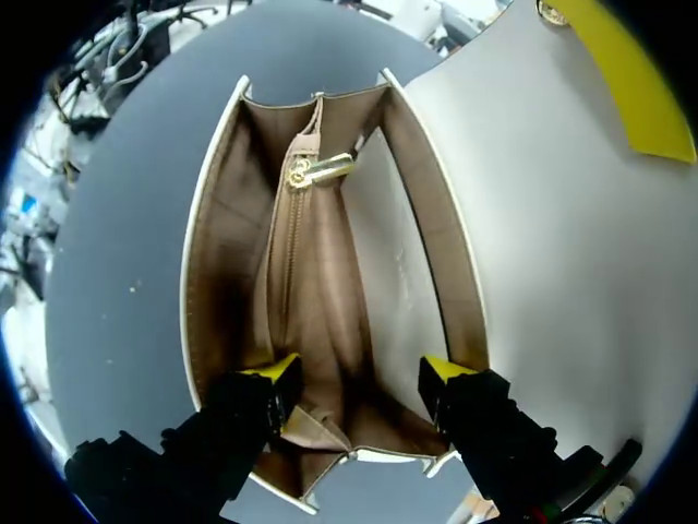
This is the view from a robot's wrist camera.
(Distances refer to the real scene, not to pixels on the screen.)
How much distance lies between the spot at (187,135) and the spot at (204,119), point to point?
2.4 cm
How far is the spot at (204,119) from me, looking through this camera?
A) 14.8 cm
B) 7.6 cm
C) 2.0 cm
D) 3.9 cm
A)
how far the spot at (184,177) from the spot at (277,98)
A) 2.9 cm
B) 12.4 cm
C) 6.0 cm
D) 1.4 cm
B)
What's the straight distance from the spot at (175,185) over to the spot at (211,109)?
A) 4.4 cm
B) 8.8 cm
B)
